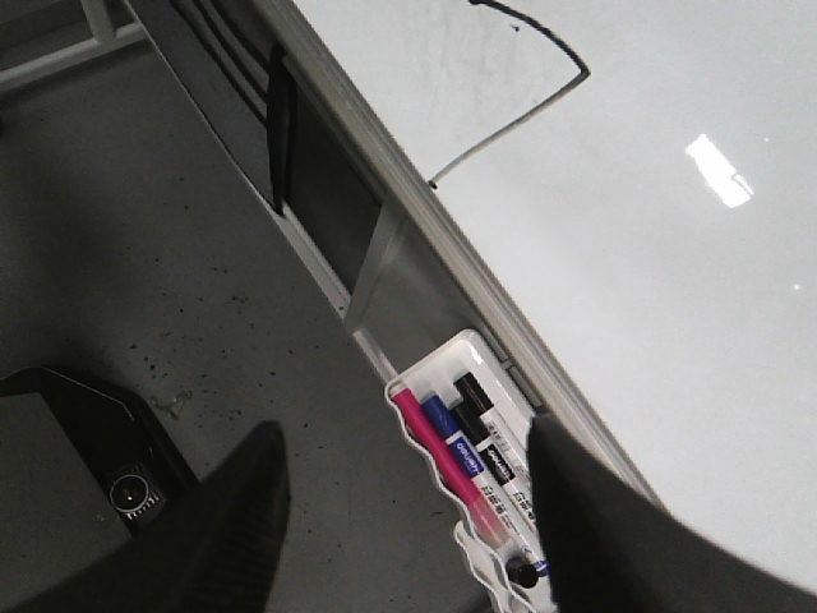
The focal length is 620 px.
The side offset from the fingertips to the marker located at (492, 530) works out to six centimetres to the right.
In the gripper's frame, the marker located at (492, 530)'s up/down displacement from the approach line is twenty-four centimetres down.
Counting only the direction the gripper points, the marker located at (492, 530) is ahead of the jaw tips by twenty-five centimetres.
